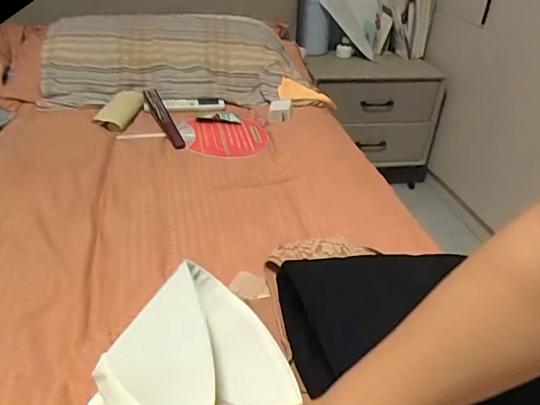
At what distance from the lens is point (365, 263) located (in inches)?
22.60

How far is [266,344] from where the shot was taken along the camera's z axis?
0.528 meters

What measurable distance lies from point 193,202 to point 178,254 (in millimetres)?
147

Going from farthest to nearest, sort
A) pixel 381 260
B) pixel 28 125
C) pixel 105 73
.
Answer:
pixel 105 73 > pixel 28 125 > pixel 381 260

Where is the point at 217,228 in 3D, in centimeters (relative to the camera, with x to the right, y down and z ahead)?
(-8.6, 4.2, 78.0)

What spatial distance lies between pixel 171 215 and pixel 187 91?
0.576 m

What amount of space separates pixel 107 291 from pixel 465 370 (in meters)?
0.471

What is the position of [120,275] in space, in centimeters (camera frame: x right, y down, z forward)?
(-20.6, 10.1, 65.5)

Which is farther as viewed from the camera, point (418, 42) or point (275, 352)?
point (418, 42)

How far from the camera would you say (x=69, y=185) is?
2.732ft

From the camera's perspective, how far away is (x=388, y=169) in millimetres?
1948

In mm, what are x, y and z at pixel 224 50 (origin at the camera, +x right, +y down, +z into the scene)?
(-132, -437, 1368)

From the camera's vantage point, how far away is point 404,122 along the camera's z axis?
182.7 centimetres

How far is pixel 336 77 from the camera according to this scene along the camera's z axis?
173.0 centimetres

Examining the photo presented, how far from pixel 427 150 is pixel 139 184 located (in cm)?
140.3

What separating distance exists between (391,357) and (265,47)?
1224mm

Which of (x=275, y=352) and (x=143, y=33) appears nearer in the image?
(x=275, y=352)

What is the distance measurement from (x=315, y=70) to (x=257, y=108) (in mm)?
552

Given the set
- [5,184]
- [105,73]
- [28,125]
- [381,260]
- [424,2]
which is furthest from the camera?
[424,2]

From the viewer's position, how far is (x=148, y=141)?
102.3 centimetres

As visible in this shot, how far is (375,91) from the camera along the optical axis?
69.29 inches

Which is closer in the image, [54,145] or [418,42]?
[54,145]

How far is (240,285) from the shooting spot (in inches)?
25.09
